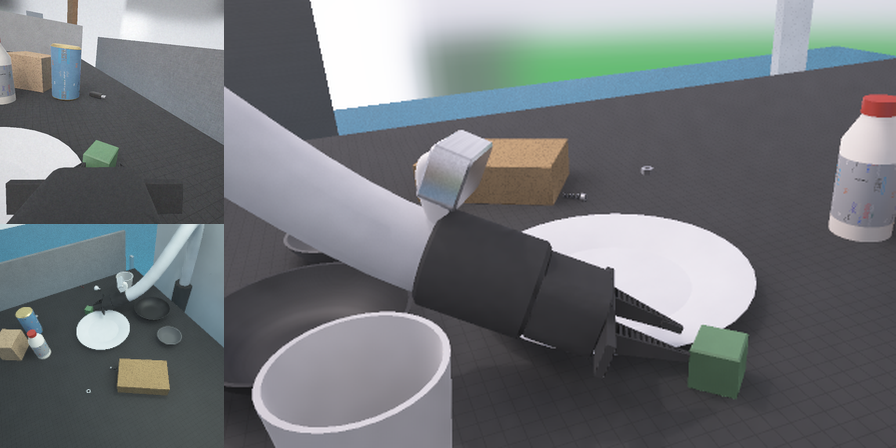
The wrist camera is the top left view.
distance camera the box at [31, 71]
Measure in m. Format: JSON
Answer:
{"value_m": 0.381}
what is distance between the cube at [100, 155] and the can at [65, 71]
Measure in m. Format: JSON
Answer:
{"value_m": 0.236}
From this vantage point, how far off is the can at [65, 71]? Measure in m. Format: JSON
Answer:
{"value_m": 0.339}
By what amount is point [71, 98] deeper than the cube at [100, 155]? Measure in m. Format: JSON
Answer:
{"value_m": 0.204}
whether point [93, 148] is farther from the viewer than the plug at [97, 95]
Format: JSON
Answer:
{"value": false}
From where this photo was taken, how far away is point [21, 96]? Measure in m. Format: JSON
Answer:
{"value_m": 0.364}
